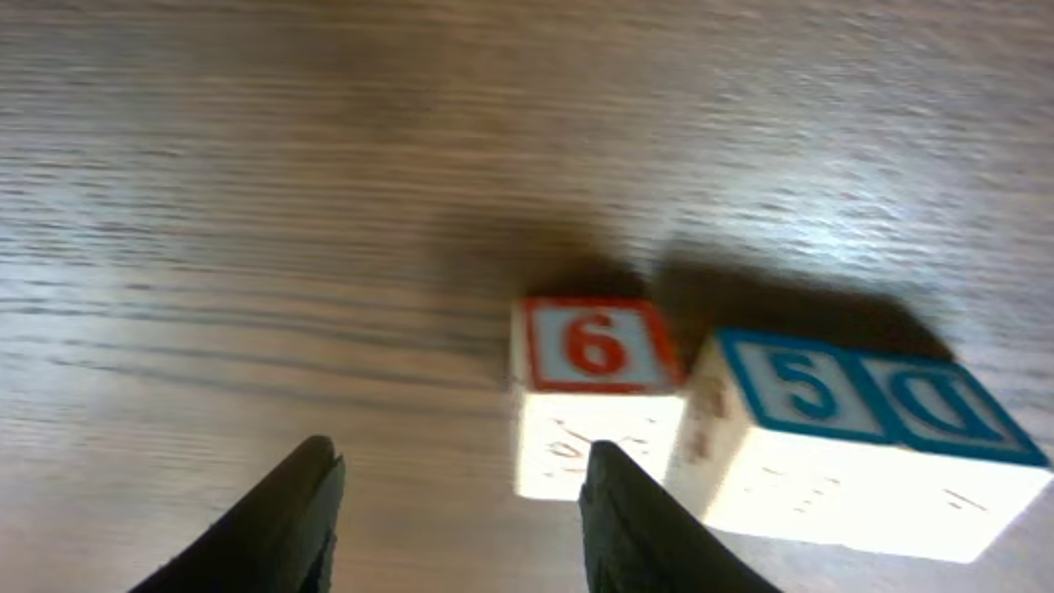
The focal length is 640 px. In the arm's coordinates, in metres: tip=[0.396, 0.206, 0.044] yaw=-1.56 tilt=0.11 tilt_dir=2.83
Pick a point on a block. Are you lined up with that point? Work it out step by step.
Block: pixel (595, 366)
Going straight down, the gripper lands at: (466, 280)
Gap right in the image ≈ 0.026 m
Gap up in the image ≈ -0.004 m
Image right, in the arm's axes = (cos(yaw), sin(yaw)) = (cos(-1.56), sin(-1.56)) = (0.011, -1.000)
Image up, in the arm's axes = (-sin(yaw), cos(yaw)) = (1.000, 0.011)
Move = gap right × image right + gap up × image up = 0.026 × (0.011, -1.000) + (-0.004) × (1.000, 0.011) = (-0.004, -0.026) m
New position = tip + move = (0.396, 0.206) + (-0.004, -0.026) = (0.392, 0.180) m
Distance to move = √((-0.004)² + (-0.026)²) = 0.026 m
Lined up (within 0.02 m)? 0.026 ≥ 0.02, so no
